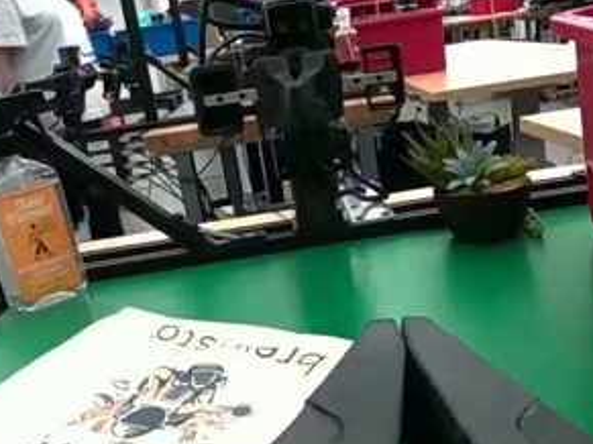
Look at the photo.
Seen from the camera, point (294, 316) lies at a depth of 59.7cm.
Of point (433, 349) and point (589, 237), the shallower in depth is point (433, 349).
Between point (308, 333) and point (337, 190), the one lying at greater depth is point (337, 190).
Point (188, 147) appears at a camera distance of 203.8cm.
The estimated depth of point (402, 223) from the camera is 77.4cm.
